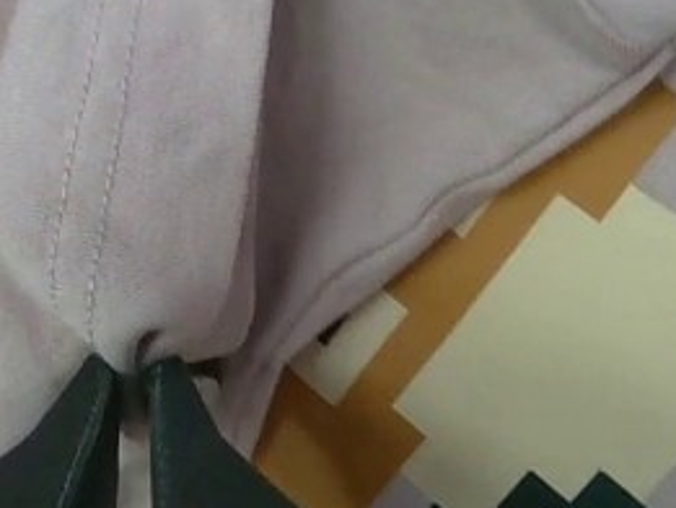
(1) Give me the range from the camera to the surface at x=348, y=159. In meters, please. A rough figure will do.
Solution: 0.15 m.
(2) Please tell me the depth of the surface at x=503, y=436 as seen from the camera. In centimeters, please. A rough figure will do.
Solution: 16 cm.
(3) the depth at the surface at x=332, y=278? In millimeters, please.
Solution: 156 mm.
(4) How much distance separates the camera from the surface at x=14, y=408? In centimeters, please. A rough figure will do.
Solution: 15 cm.
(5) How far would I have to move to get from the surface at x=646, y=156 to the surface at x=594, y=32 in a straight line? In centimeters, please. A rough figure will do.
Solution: 2 cm.
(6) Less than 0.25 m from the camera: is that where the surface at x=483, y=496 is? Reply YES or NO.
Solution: YES.
